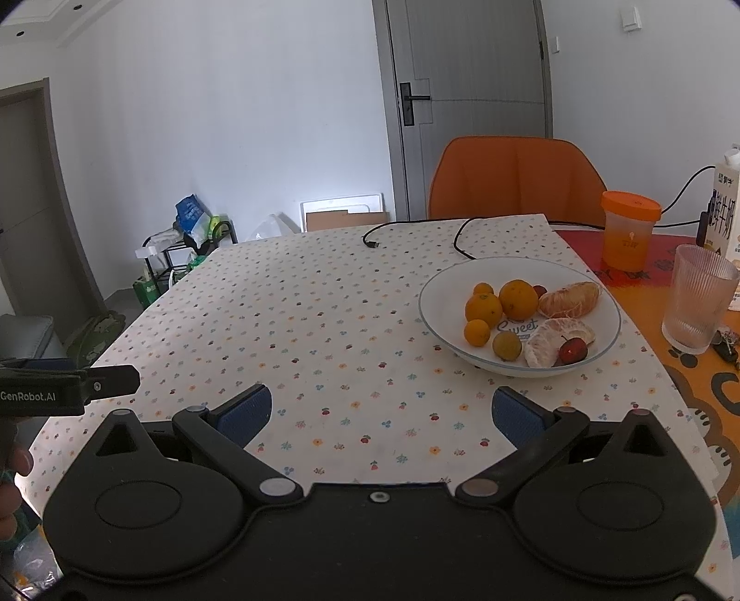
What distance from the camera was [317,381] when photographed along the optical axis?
0.307m

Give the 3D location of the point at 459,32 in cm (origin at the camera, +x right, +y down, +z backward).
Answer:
(39.3, -137.2, -129.7)

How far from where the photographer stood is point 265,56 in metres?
1.427

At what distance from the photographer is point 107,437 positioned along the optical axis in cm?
6.1

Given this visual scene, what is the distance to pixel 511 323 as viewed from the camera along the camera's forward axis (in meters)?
0.342

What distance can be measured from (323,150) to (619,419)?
1.815m

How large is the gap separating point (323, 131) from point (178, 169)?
38.40 inches

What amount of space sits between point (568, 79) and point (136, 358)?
181.1 cm

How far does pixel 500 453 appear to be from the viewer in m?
0.221

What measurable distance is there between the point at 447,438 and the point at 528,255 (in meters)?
0.357

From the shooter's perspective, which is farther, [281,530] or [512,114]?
[512,114]

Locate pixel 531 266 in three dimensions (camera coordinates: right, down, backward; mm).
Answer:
(183, -49, -390)

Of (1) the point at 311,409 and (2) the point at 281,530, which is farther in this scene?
(1) the point at 311,409

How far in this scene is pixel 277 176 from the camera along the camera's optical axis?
70.39 inches

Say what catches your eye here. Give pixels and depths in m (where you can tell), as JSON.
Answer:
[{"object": "orange chair", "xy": [514, 178], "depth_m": 0.788}, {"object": "small red fruit", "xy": [572, 350], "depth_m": 0.256}, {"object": "yellow-green fruit", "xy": [507, 345], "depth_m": 0.287}, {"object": "milk carton", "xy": [729, 208]}, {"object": "orange-lidded cup", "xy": [629, 236], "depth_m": 0.400}, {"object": "ribbed glass", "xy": [699, 296]}]

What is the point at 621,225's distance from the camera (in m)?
0.401

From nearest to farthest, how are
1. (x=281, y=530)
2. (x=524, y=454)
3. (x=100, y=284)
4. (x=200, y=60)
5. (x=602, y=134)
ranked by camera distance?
(x=281, y=530), (x=524, y=454), (x=602, y=134), (x=200, y=60), (x=100, y=284)

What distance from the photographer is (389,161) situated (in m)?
1.711
